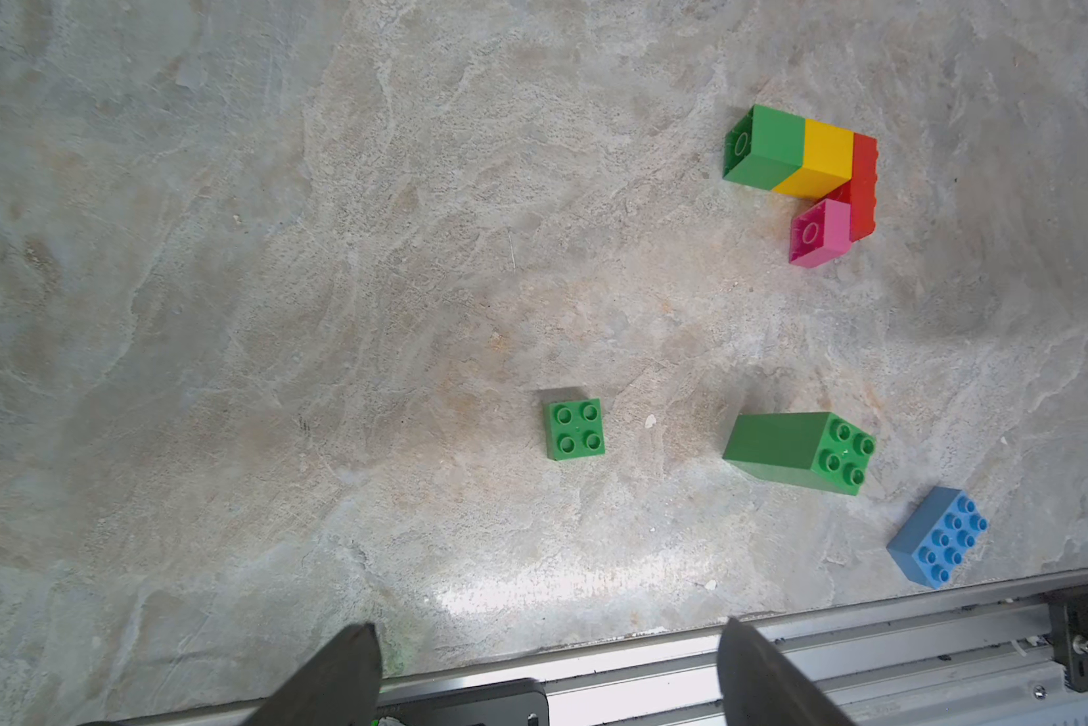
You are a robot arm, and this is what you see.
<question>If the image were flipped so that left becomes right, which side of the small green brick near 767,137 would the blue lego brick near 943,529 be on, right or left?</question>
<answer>left</answer>
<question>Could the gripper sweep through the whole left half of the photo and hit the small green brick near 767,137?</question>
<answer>no</answer>
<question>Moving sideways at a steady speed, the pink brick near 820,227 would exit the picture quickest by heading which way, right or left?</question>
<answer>right</answer>
